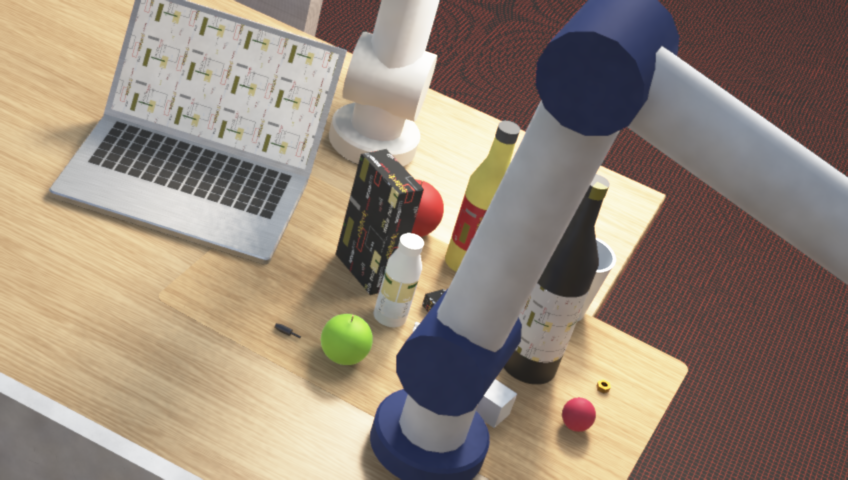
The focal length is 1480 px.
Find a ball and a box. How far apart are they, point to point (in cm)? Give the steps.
Ball: pixel (578, 414), depth ≈ 182.2 cm
Box: pixel (377, 216), depth ≈ 190.9 cm
Gap in the image plane ≈ 35.1 cm
Depth gap = 190.9 - 182.2 = 8.7 cm
Distance = √(gap in the image plane² + depth gap²) = √(35.1² + 8.7²) = 36.2 cm
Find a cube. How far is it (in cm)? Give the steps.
Pixel: (496, 404)
Opposite edges: (485, 421), (508, 388)
Span in the image = √((508 - 485)² + (421 - 388)²) = 40 px
Physical span ≈ 5.0 cm
Depth = focal length · physical span / span in the image = 1480 · 5.0 / 40 = 185.0 cm
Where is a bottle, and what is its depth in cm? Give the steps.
Pixel: (399, 282)
Opposite edges: (384, 275), (416, 285)
Span in the image = √((416 - 384)² + (285 - 275)²) = 34 px
Physical span ≈ 4.2 cm
Depth = focal length · physical span / span in the image = 1480 · 4.2 / 34 = 182.8 cm
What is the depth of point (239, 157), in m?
2.115
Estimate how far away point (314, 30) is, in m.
3.217
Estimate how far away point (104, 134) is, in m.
2.083
